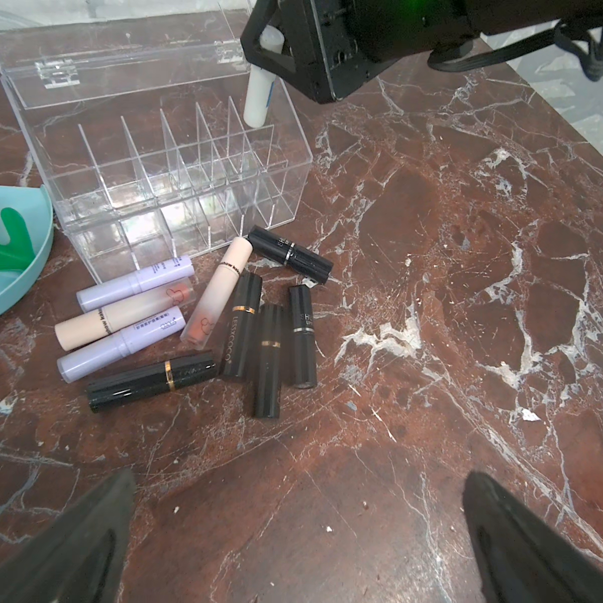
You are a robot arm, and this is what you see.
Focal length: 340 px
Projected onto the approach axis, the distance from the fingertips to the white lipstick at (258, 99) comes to 23.8 centimeters.
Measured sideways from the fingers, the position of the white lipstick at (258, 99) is 2.8 centimeters left.
